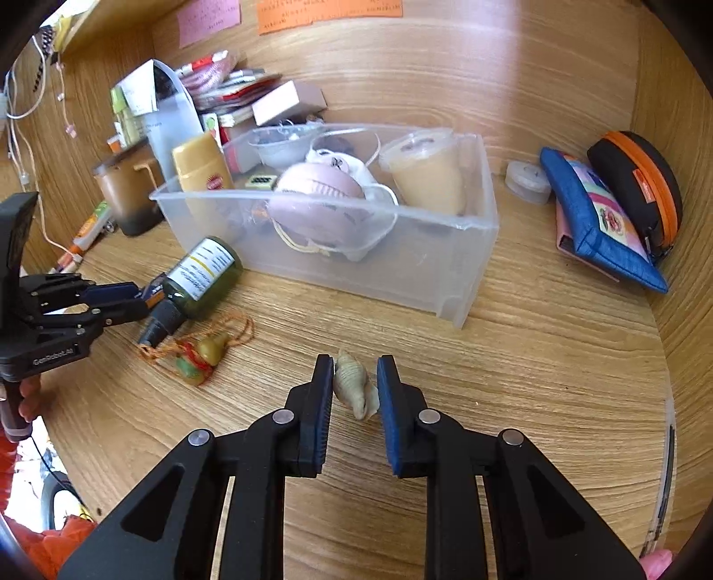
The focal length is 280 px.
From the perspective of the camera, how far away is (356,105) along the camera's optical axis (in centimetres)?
31.1

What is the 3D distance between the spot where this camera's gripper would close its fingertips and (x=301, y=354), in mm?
44

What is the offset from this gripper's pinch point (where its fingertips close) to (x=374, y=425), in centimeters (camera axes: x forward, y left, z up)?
(0.0, -1.1, -2.9)

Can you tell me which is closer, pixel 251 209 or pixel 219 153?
pixel 251 209

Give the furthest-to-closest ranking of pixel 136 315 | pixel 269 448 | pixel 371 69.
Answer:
pixel 371 69 → pixel 136 315 → pixel 269 448

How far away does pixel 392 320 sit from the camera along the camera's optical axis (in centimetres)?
17.3

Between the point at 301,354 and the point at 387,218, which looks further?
the point at 301,354

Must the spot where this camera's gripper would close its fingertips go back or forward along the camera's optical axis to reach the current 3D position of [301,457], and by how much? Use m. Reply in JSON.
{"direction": "back", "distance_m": 0.064}

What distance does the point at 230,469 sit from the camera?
0.204ft

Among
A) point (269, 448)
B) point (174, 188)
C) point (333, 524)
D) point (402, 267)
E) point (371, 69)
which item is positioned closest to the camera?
point (269, 448)

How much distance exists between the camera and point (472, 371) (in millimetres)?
144

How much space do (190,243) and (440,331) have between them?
219 millimetres

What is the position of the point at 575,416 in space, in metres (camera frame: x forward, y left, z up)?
(0.113, -0.135, -0.073)

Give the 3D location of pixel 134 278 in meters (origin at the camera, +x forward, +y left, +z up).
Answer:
(0.221, 0.227, 0.019)

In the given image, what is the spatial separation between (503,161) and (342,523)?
405mm

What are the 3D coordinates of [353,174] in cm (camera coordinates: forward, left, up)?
(20.7, -0.1, 9.8)

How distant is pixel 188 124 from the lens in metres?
0.264

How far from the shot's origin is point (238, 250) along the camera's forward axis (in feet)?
0.641

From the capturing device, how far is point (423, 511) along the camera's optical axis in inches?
3.83

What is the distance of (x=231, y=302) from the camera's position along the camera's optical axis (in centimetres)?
19.1

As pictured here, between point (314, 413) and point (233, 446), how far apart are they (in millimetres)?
28

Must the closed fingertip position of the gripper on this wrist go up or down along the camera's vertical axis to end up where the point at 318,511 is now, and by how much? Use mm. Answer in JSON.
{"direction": "down", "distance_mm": 64}

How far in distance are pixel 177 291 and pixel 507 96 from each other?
395 mm

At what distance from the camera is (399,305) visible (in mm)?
181

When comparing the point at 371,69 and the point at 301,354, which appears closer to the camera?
the point at 301,354

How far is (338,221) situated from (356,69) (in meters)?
0.290

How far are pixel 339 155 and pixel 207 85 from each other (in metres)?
0.244
